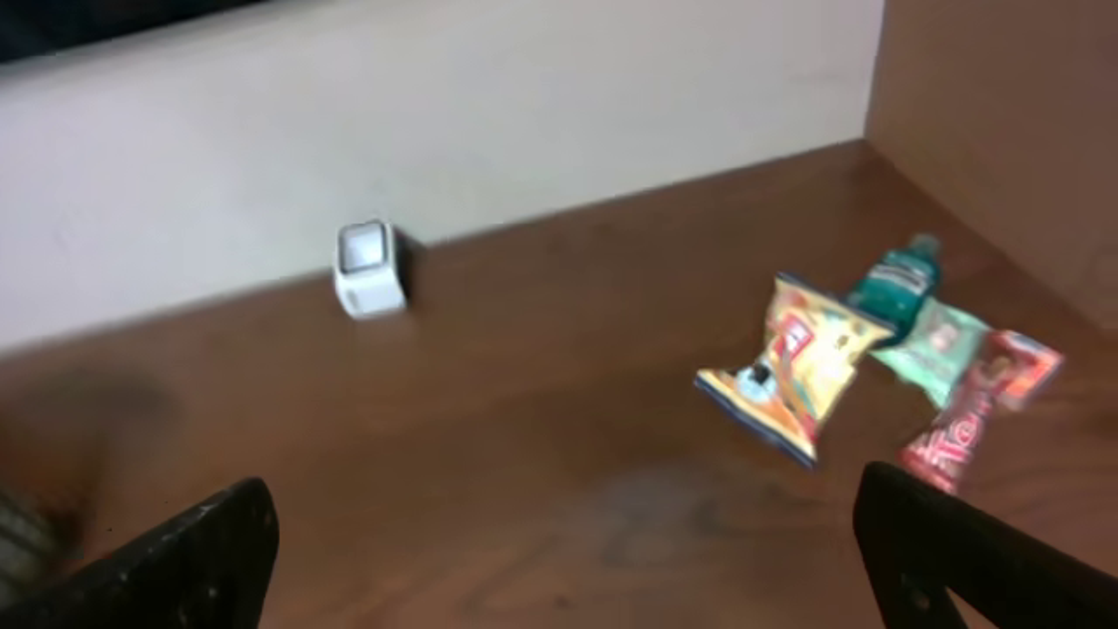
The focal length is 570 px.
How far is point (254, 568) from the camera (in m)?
0.087
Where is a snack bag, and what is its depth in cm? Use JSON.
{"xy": [778, 395], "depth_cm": 55.1}
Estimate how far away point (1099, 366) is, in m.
0.576
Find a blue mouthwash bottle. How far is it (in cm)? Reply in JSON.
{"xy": [891, 294], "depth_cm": 66.2}
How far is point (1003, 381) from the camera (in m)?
0.547
